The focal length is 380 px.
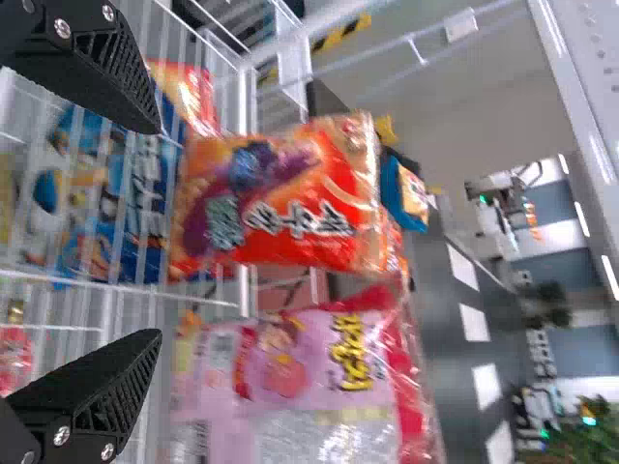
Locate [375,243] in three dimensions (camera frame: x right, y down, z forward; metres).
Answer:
(0.054, 0.012, 0.336)

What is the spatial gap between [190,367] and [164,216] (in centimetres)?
18.2

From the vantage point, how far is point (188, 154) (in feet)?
1.26

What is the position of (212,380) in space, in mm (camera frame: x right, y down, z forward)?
(-78, 117, 293)

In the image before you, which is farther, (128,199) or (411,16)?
(411,16)

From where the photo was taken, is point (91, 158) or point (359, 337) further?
point (91, 158)

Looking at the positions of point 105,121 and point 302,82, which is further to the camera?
point 302,82

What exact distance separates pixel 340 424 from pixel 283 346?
2.74 inches

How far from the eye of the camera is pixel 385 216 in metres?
1.32

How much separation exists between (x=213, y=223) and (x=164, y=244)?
0.11 meters

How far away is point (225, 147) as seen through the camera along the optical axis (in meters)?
0.37

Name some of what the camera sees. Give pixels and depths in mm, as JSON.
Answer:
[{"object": "orange bag", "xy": [280, 197], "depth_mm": 330}]

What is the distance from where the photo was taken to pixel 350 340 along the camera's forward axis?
292 millimetres

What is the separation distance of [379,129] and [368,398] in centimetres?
146.1

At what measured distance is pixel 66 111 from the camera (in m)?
0.46

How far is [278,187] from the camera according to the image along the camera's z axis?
0.34 meters

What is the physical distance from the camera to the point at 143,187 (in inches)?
16.29

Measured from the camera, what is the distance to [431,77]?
4.944 ft
